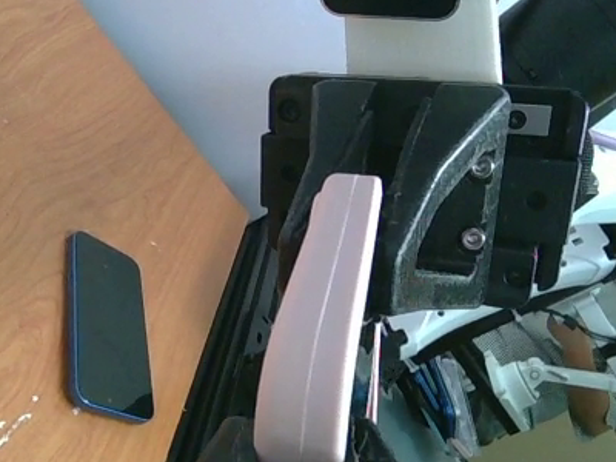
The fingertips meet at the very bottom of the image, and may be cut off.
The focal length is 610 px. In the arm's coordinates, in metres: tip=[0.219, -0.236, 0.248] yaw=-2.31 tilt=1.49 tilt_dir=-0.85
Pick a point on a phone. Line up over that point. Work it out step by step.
Phone: at (110, 376)
Spot straight below the gripper: below the image
Gap right in the image ≈ 0.100 m
Gap up in the image ≈ 0.233 m
Image right, in the arm's axes = (cos(yaw), sin(yaw)) = (cos(-2.31), sin(-2.31)) = (-0.674, -0.739)
Image up, in the arm's axes = (-sin(yaw), cos(yaw)) = (0.739, -0.674)
Move = gap right · image right + gap up · image up = 0.100 · (-0.674, -0.739) + 0.233 · (0.739, -0.674) = (0.105, -0.231) m
Goal = tip + move = (0.219, -0.236) + (0.105, -0.231) = (0.324, -0.467) m
Distance to move = √(0.105² + (-0.231)²) = 0.254 m
Lined up before the move (within 0.02 m)? 0.254 ≥ 0.02, so no
